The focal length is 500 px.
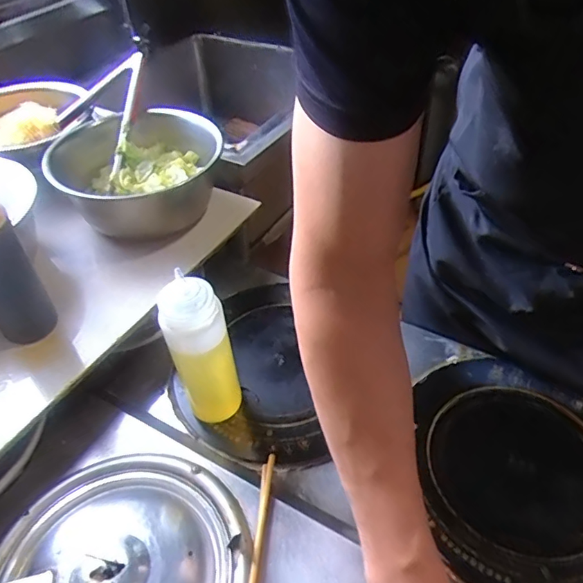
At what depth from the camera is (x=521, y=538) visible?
1.671ft

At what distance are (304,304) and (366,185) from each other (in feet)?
0.323

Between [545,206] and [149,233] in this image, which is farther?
[149,233]

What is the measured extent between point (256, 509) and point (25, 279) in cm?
40.6

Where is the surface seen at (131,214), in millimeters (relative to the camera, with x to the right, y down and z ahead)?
(-212, -103, 668)

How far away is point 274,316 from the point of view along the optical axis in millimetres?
726

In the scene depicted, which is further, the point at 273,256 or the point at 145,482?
the point at 273,256

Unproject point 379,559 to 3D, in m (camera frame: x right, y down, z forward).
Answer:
(0.066, 0.199, 0.374)

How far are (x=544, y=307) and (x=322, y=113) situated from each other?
394 millimetres

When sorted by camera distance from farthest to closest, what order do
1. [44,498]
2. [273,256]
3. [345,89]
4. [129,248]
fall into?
[273,256]
[129,248]
[44,498]
[345,89]

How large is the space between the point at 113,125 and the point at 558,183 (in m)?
0.688

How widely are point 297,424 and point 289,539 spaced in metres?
0.135

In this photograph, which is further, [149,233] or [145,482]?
[149,233]

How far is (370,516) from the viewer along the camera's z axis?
37.3 cm

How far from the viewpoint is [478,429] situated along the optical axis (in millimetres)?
610

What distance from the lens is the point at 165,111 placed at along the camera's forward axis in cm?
78.8

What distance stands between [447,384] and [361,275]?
1.144 feet

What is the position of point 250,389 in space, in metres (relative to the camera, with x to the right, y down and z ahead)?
(-0.052, 0.124, 0.637)

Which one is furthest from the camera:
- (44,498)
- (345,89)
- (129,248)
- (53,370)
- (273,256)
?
(273,256)

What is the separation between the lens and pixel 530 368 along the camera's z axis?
64.3cm

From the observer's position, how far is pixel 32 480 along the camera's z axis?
56.7 cm

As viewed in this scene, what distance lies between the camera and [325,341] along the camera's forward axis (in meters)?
0.355

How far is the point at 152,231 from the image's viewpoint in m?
0.722
